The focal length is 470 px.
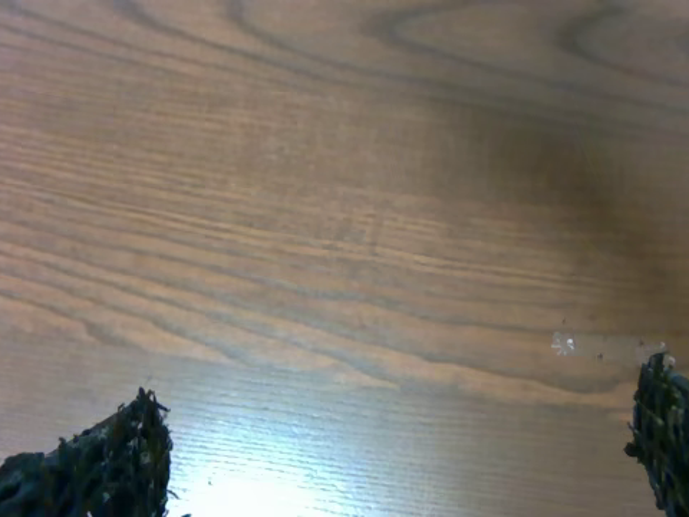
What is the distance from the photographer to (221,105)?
0.33 meters

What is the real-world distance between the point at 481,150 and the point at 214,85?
0.623 ft

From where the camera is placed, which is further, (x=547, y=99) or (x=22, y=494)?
(x=547, y=99)

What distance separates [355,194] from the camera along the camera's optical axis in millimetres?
316

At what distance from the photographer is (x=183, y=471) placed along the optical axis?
30.6 centimetres

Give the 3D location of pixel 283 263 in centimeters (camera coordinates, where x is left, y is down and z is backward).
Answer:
(4.0, 0.3, -31.5)

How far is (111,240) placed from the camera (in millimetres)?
324

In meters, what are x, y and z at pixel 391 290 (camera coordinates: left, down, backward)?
(-0.032, 0.021, -0.308)

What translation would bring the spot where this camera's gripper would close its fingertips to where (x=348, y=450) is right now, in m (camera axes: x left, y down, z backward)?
(0.005, 0.089, -0.206)

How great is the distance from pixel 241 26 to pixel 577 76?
0.24 m

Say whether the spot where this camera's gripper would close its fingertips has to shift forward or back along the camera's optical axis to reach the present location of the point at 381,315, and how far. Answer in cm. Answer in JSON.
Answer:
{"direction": "forward", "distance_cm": 21.2}

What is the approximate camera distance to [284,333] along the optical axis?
310 mm

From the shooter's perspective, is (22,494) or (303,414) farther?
(303,414)

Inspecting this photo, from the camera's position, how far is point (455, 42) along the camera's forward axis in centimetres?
32.2

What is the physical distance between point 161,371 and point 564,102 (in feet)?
1.08

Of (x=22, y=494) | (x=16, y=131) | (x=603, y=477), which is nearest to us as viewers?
(x=22, y=494)

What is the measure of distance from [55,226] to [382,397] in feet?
0.81

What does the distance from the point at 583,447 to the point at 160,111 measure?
0.36 m

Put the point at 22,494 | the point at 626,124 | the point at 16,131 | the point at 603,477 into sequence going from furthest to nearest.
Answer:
the point at 16,131 → the point at 626,124 → the point at 603,477 → the point at 22,494

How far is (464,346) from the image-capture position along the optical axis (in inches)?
11.86

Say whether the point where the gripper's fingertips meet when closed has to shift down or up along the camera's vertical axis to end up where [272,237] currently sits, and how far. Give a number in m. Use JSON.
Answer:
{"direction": "up", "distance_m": 0.048}

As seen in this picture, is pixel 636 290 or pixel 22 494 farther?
pixel 636 290

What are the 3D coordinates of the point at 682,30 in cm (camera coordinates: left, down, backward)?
(-24.3, -16.4, -31.2)

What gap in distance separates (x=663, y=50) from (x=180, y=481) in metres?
0.44

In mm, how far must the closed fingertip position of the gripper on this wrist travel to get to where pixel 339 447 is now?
224

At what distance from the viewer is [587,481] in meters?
0.29

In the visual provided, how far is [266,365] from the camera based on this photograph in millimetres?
309
